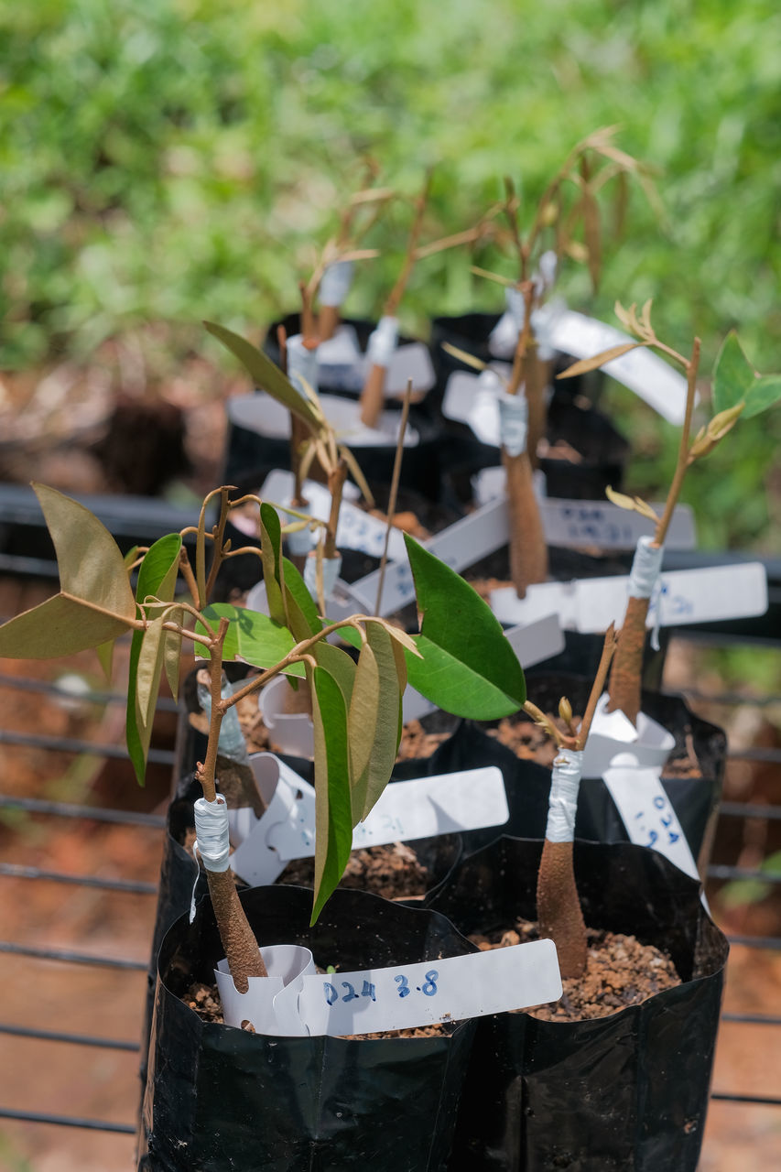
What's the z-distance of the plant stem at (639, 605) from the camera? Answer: 726 millimetres
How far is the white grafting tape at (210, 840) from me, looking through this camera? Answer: 584 millimetres
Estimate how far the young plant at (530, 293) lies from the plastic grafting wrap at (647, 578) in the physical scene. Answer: 150 millimetres
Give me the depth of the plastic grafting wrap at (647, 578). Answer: 717 millimetres
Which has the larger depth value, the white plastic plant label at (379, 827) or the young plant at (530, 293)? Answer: the young plant
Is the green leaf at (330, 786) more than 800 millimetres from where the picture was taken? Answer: no
